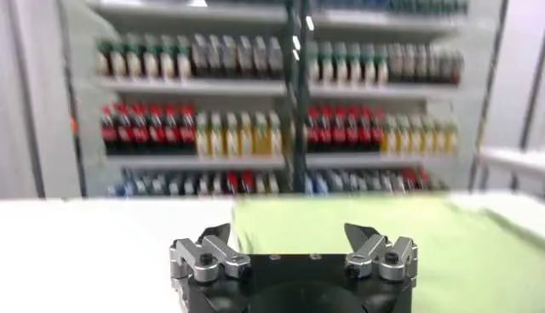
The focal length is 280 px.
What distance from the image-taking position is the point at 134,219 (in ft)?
1.51

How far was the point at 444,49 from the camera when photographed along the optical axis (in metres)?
1.49

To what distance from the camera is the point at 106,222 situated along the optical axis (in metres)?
0.45

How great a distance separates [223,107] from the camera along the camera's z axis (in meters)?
1.30

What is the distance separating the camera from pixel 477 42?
137.2cm

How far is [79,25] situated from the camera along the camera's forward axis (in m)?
1.16

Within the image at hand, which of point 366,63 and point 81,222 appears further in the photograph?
point 366,63

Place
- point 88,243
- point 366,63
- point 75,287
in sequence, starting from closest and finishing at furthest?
1. point 75,287
2. point 88,243
3. point 366,63

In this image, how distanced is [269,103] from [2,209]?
3.359 ft

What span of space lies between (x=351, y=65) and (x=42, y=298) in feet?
3.84

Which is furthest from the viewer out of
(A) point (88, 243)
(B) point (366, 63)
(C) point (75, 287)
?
(B) point (366, 63)

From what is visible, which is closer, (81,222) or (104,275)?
(104,275)

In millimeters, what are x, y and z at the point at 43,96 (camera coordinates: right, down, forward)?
(-1039, -282, 1242)

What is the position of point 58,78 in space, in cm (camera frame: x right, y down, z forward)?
(-94.8, -35.3, 120.8)

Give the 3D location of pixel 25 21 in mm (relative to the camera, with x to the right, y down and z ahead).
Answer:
(-1024, -564, 1138)

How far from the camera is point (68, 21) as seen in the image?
1.15 meters

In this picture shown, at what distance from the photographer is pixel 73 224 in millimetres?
443

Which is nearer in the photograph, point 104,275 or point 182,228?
point 104,275

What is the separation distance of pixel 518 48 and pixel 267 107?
1722 mm

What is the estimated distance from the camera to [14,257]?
0.38m

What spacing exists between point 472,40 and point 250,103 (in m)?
1.16

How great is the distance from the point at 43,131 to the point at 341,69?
1.39m

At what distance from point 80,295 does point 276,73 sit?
1.09 m
